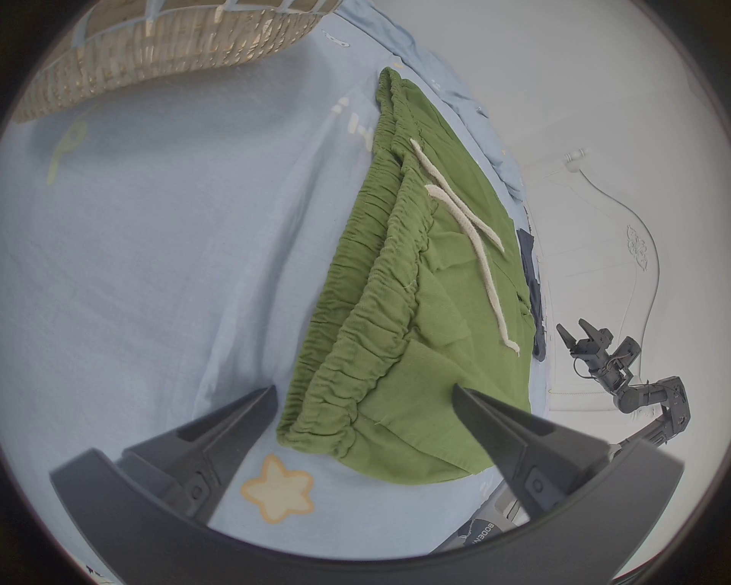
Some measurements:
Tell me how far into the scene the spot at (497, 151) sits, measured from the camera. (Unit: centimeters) 52.8
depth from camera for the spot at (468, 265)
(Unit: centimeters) 14.3
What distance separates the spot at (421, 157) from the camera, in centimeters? 13.8
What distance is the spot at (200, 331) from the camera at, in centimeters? 6.1
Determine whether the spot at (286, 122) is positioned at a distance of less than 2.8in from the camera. no
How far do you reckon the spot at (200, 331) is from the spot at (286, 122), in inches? 4.9
